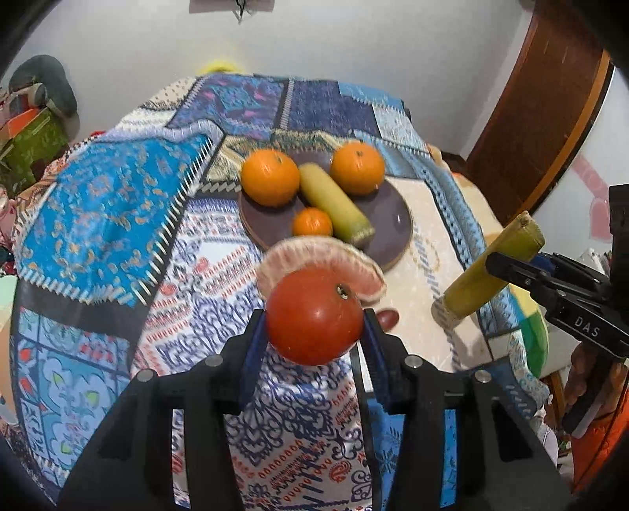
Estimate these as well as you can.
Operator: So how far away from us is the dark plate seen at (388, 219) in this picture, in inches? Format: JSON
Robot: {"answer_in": 10.7}
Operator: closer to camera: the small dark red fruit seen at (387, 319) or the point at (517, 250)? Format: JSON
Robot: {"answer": "point at (517, 250)"}
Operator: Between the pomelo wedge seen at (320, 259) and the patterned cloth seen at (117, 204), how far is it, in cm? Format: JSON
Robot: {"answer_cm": 21.8}
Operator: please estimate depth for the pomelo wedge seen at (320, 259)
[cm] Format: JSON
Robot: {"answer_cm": 18.2}
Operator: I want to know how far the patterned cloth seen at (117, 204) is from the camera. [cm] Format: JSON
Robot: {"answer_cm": 18.7}
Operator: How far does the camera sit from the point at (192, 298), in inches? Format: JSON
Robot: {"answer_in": 7.1}
